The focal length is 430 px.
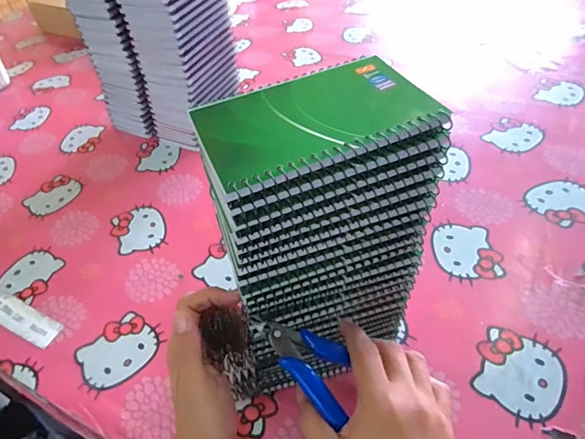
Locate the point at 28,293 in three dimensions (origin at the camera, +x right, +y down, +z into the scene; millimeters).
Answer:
(-325, 89, 519)

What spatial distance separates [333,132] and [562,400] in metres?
0.339

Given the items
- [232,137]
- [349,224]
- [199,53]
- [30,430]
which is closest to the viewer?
[232,137]

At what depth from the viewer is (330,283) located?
0.992ft

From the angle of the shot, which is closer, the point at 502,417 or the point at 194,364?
the point at 194,364

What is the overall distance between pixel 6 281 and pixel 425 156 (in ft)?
1.760

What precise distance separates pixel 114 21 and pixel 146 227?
0.294 metres

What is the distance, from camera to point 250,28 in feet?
3.244

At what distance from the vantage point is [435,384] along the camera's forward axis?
0.304 metres

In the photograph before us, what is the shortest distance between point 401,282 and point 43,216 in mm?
526

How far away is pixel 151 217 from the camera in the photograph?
588mm

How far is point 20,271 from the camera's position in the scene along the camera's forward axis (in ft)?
1.784

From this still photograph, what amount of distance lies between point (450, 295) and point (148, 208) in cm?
40.8

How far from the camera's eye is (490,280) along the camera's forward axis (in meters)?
0.484

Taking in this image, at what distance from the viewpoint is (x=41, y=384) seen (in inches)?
17.42

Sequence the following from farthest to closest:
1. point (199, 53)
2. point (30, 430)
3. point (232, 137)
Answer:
point (30, 430) > point (199, 53) > point (232, 137)

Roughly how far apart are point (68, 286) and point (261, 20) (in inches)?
30.51

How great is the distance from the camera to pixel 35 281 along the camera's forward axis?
53.1 cm

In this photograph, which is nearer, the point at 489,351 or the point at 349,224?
the point at 349,224

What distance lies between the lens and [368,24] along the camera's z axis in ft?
3.134

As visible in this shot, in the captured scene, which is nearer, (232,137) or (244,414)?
(232,137)

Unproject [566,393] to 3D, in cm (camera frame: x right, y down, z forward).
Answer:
(24.2, 15.2, 39.9)

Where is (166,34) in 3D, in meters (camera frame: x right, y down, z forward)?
(-0.170, -0.249, 0.557)
